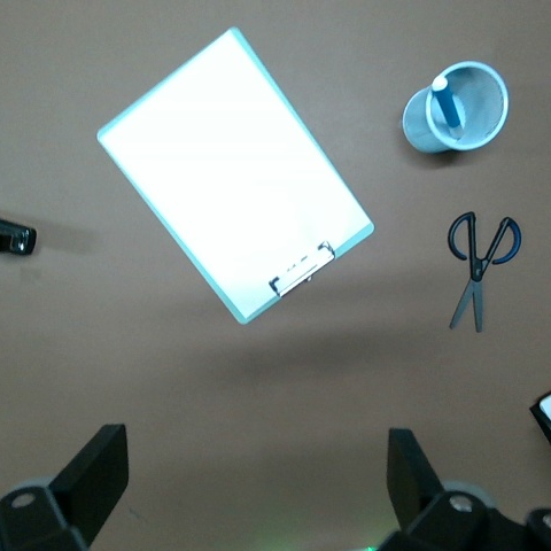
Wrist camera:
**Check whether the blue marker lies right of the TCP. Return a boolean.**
true

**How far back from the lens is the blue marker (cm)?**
~45.0cm

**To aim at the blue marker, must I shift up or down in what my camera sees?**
up

